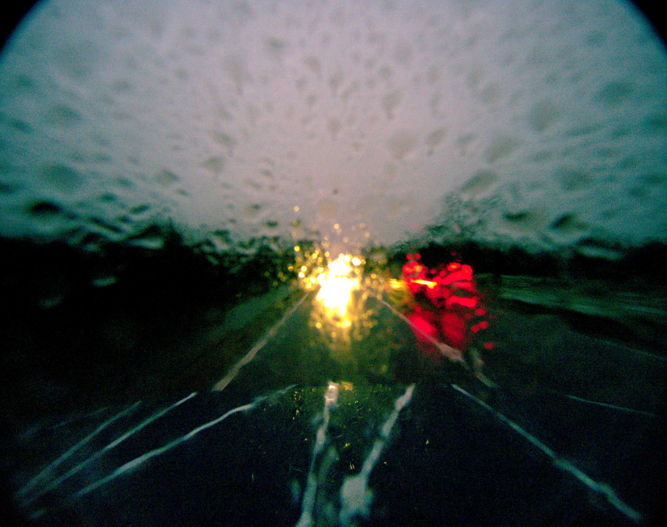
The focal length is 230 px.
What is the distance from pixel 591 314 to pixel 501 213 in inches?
729

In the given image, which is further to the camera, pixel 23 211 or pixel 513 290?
pixel 513 290

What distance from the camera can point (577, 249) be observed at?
3982cm

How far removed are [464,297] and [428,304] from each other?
3.64ft

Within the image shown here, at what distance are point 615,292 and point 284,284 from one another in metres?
28.3

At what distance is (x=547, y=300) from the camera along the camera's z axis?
15437 mm

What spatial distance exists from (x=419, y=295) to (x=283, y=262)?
24898mm

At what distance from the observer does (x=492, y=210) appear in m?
25.6

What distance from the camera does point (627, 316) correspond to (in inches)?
421

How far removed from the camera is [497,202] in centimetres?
2650

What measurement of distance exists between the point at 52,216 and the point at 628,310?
2323 centimetres

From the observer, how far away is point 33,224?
19.1 ft

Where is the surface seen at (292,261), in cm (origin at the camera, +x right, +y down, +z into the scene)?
(-613, -72, 3425)

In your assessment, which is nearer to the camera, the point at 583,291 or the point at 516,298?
the point at 516,298

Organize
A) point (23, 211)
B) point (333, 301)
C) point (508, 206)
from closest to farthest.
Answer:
point (23, 211), point (333, 301), point (508, 206)

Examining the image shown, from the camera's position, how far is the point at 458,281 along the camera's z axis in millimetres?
7040

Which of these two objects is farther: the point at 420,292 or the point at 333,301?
the point at 333,301

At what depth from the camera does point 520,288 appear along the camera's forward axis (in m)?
24.0

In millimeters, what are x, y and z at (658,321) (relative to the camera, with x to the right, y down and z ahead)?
(13549, 2313, 9805)

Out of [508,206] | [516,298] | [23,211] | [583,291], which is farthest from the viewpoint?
[508,206]

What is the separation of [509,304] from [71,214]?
17639mm

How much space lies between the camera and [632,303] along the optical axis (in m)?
14.3

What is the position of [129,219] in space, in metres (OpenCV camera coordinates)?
(-6.21, -1.42, 7.07)
